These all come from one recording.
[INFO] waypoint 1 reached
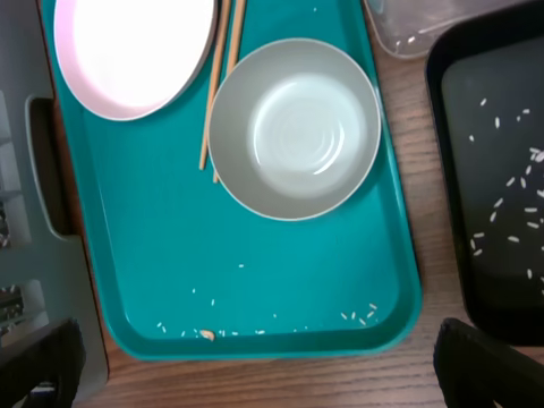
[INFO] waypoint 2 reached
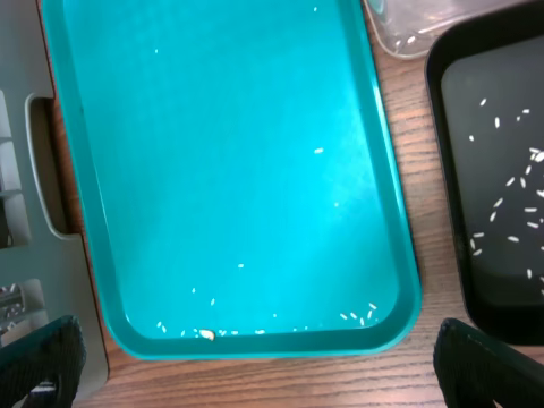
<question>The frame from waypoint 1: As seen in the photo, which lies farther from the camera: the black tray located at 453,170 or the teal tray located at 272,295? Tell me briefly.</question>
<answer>Probably the teal tray.</answer>
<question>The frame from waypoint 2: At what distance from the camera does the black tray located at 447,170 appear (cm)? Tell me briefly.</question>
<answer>Estimated at 24.9 cm.</answer>
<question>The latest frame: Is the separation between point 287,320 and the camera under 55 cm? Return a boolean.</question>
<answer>true</answer>
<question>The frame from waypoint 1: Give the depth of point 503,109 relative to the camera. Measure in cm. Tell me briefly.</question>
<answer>Maybe 23.7 cm.</answer>
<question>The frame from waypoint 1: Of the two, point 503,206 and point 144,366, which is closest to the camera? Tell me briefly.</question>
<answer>It's point 503,206.</answer>
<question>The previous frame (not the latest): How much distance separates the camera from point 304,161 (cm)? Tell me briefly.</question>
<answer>About 28.6 cm.</answer>
